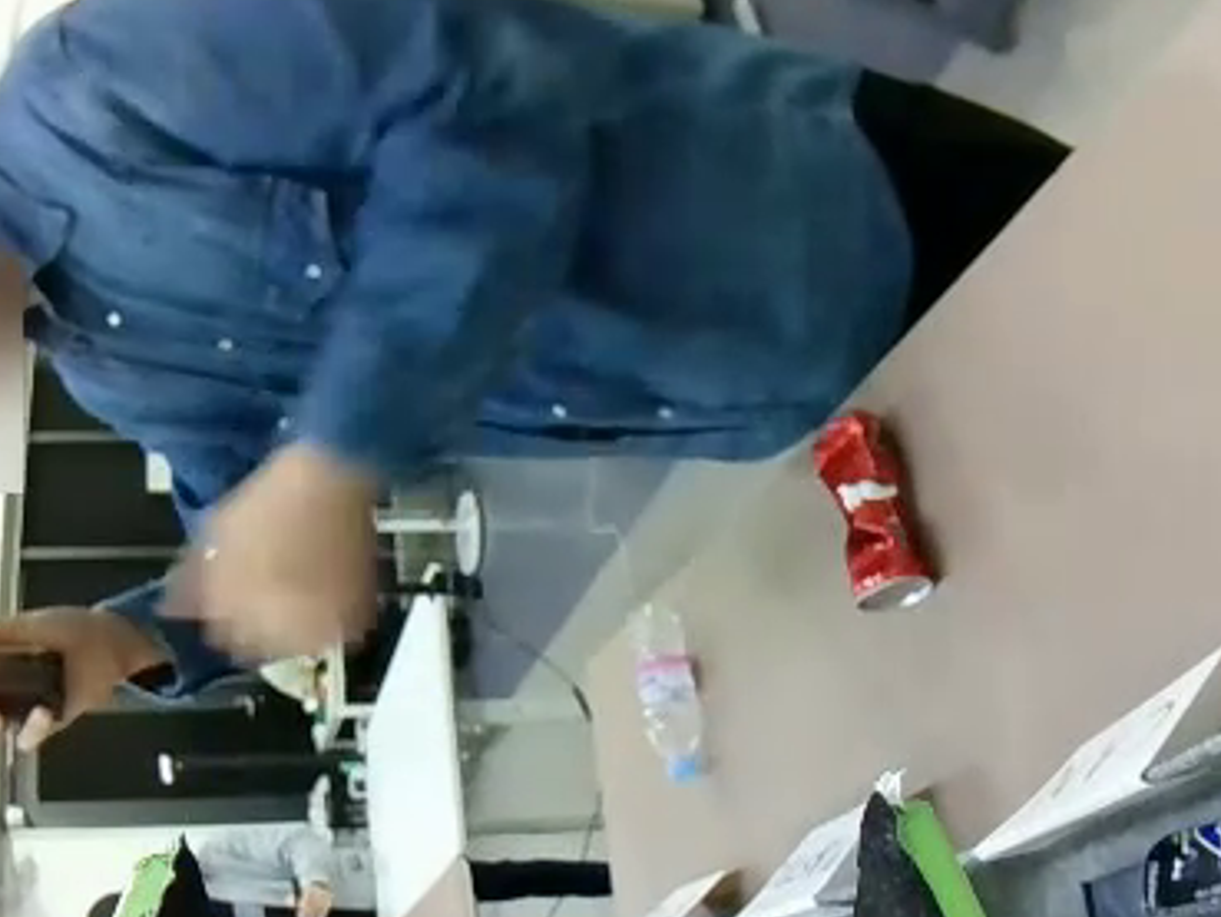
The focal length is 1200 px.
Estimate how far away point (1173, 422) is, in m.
0.541
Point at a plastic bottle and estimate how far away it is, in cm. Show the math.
Position in the image: (670, 706)
Opposite edges: (652, 606), (683, 779)
Apparent span = √((683 − 652)² + (779 − 606)²) = 176 px
Physical span ≈ 17.7 cm
Distance from the camera = focal length × physical span / apparent span = 1200 × 17.7 / 176 = 120.7 cm
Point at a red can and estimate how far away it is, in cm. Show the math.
Position in the image: (855, 458)
Opposite edges: (843, 414), (901, 608)
Apparent span = √((901 − 843)² + (608 − 414)²) = 202 px
Physical span ≈ 13.7 cm
Distance from the camera = focal length × physical span / apparent span = 1200 × 13.7 / 202 = 81.4 cm
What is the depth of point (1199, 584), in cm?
52.3
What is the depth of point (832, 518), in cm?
89.2
